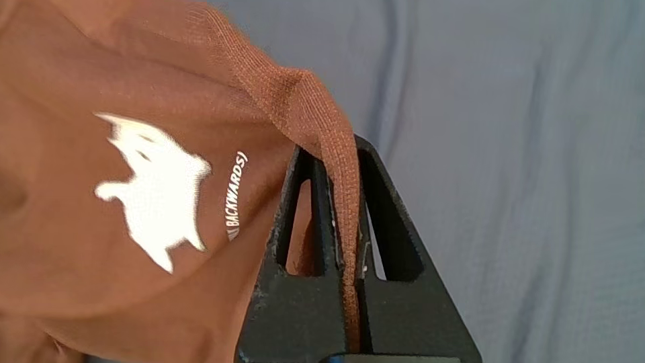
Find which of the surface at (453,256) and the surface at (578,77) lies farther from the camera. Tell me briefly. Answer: I'd go with the surface at (578,77).
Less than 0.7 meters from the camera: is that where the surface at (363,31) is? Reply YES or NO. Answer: YES
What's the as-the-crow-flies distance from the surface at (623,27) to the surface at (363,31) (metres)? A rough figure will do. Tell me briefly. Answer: It comes to 0.25 meters.
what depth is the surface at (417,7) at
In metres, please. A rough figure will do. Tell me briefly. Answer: It's 0.43 meters away.
